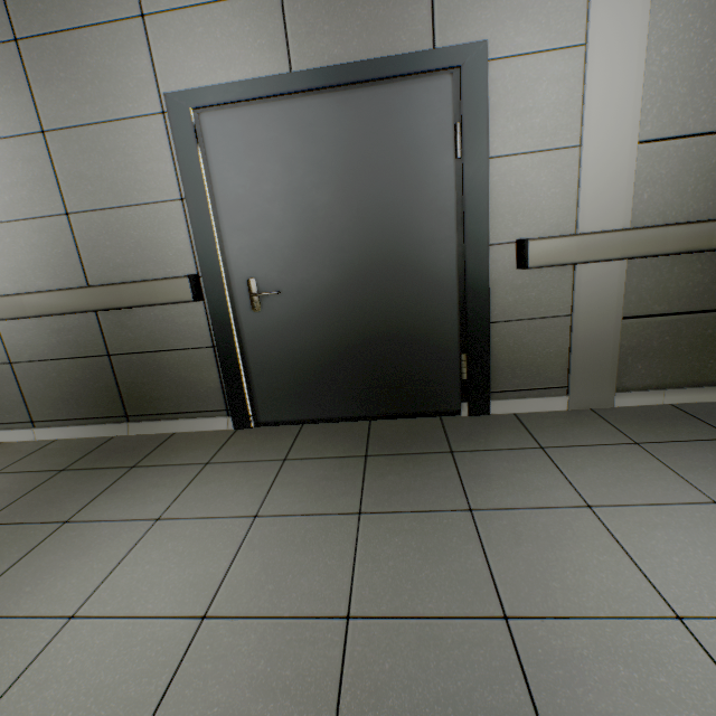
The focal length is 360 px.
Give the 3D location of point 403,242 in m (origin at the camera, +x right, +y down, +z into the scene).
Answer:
(0.28, -0.73, 2.24)

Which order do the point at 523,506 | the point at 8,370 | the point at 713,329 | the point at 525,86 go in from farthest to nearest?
1. the point at 8,370
2. the point at 713,329
3. the point at 525,86
4. the point at 523,506

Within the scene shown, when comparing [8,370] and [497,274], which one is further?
[8,370]

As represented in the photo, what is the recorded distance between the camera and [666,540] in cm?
134

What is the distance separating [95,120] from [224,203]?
92 centimetres

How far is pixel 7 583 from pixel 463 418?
244 cm

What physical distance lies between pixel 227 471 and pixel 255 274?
4.12 ft

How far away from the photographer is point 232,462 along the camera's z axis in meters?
2.22

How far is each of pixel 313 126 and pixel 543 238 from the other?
1.52 metres

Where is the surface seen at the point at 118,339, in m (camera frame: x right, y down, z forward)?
(-1.75, -0.13, 2.61)

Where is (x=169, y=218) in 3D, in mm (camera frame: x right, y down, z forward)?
(-1234, -912, 2344)

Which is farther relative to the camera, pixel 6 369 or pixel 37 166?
pixel 6 369

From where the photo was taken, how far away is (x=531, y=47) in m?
1.94

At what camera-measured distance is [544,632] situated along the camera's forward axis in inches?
42.1

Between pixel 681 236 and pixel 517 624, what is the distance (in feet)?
7.50

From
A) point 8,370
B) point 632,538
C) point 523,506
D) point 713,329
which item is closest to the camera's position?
point 632,538

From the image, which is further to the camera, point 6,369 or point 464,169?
point 6,369

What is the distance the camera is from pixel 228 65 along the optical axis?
2.08m

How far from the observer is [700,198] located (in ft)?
6.79

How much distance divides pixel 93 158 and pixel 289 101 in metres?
1.32

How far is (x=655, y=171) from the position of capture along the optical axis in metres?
2.05

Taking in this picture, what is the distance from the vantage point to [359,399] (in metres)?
2.55

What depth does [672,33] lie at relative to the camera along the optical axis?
188 cm
